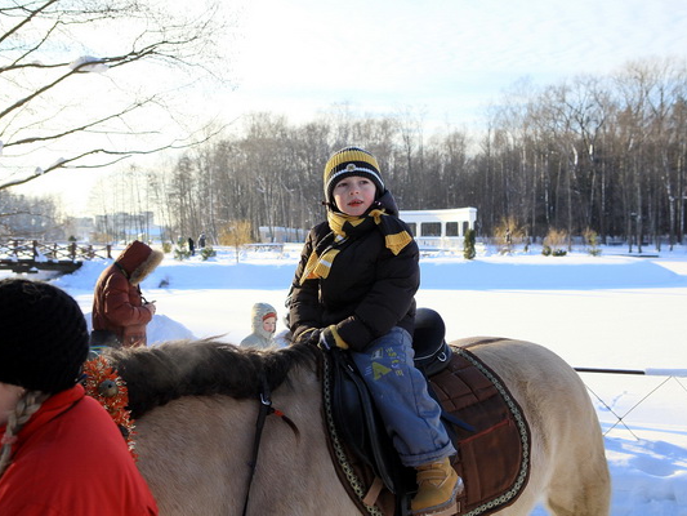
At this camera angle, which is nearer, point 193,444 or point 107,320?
point 193,444

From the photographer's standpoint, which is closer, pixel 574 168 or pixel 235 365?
pixel 235 365

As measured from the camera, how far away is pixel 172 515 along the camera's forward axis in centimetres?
159

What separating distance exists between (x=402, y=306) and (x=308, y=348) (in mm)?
469

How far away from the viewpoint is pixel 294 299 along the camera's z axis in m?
2.73

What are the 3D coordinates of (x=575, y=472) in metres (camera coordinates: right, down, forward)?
(1.37, 1.27, 3.12)

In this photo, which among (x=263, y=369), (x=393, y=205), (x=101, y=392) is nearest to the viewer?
(x=101, y=392)

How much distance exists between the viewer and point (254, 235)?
1965 inches

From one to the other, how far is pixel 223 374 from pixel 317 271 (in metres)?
0.79

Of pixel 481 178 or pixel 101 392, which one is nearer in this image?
pixel 101 392

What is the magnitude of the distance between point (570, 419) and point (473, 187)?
57.4 meters

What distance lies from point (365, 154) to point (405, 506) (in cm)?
164

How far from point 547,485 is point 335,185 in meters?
2.13

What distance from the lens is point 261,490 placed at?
179 centimetres

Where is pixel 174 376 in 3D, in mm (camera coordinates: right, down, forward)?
(-562, 392, 1770)

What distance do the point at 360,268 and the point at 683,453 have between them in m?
4.32

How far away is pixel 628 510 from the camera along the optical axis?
13.2 feet

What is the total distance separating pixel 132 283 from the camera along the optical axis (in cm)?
524

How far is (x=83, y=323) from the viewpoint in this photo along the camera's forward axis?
3.89ft

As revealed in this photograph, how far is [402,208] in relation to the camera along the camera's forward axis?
56.0m

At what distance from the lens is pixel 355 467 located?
2.05m

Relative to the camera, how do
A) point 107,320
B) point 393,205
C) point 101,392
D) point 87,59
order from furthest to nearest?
point 87,59, point 107,320, point 393,205, point 101,392

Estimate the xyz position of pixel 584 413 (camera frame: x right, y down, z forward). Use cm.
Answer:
(144, 93, 316)
